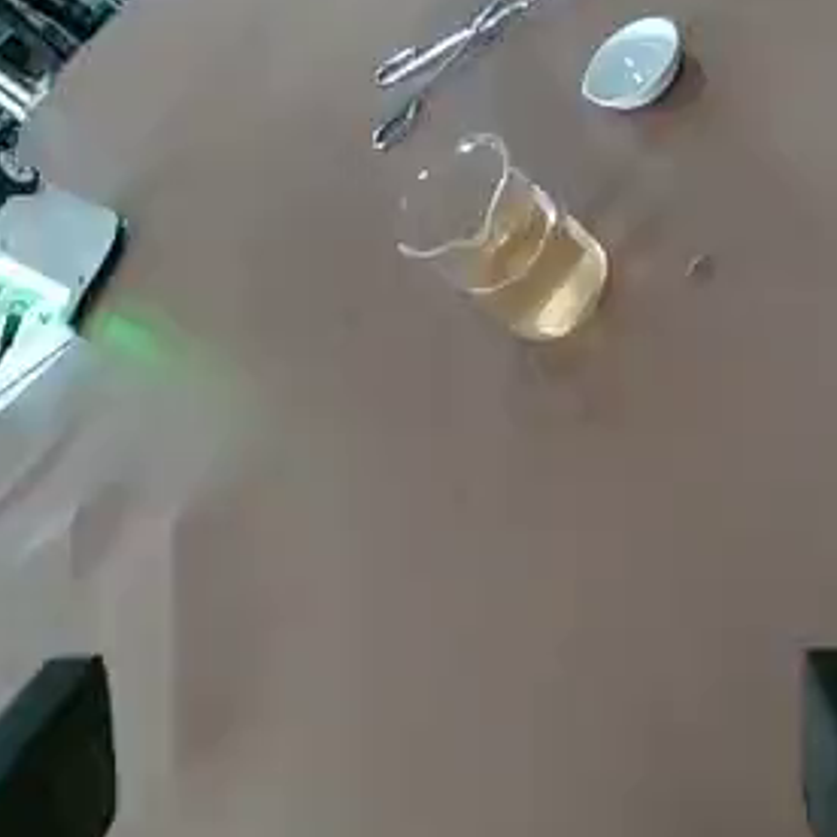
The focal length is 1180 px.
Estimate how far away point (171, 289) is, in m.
1.02
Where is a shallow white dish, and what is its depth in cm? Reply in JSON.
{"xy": [632, 71], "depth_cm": 71.7}
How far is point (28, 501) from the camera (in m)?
0.96
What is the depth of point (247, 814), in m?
0.59
